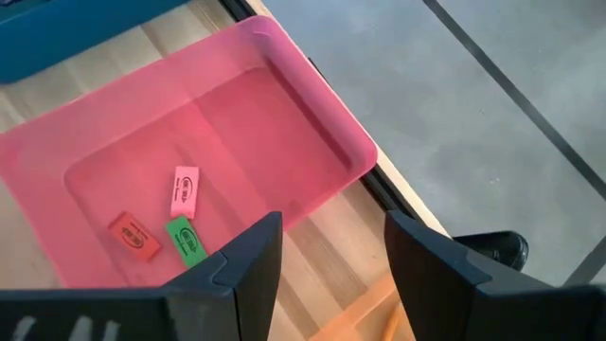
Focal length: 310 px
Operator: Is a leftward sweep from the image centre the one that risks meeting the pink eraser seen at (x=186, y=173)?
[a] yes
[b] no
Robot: a
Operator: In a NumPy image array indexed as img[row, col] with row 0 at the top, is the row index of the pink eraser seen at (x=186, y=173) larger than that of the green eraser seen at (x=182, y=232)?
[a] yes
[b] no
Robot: b
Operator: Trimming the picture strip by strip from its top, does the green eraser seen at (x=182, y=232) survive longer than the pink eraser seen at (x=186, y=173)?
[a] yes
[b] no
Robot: a
